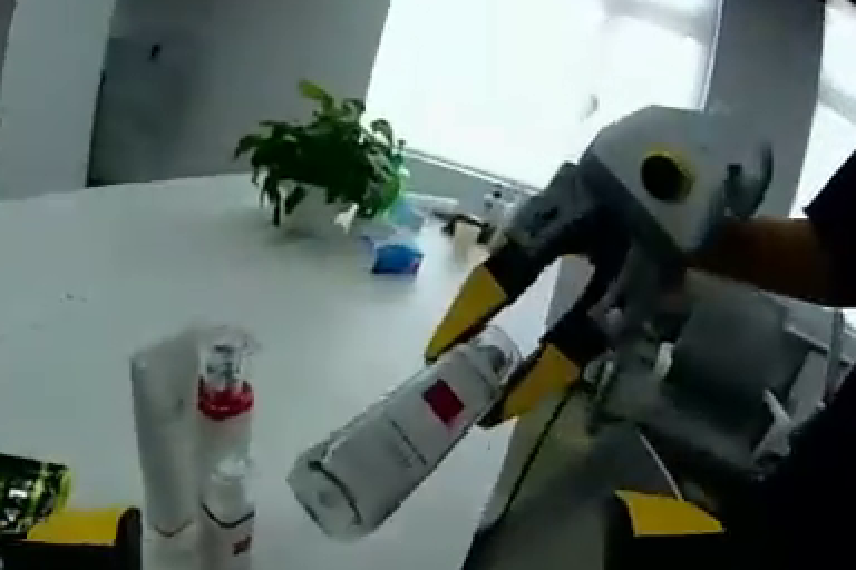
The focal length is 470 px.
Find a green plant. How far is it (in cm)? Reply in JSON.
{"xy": [353, 156], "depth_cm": 102.7}
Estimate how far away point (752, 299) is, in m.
1.44
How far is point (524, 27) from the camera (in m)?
2.13
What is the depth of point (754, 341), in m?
1.39
